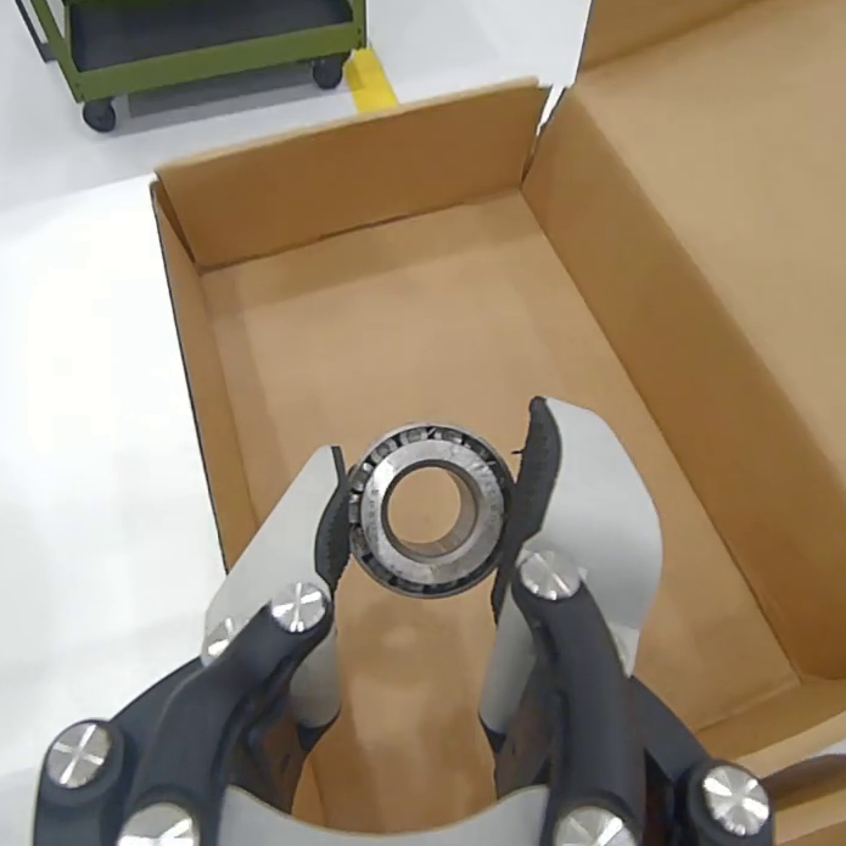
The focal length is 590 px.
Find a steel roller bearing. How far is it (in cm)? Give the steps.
Pixel: (436, 569)
Edges: (409, 595), (440, 425)
Span in the image = sqrt((440 - 409)^2 + (595 - 425)^2) = 173 px
Actual span ≈ 3.6 cm
Distance from the camera = focal length * actual span / span in the image = 590 * 3.6 / 173 = 12.3 cm
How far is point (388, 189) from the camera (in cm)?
32.0
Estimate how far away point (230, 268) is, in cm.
33.2
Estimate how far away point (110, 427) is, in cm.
29.7
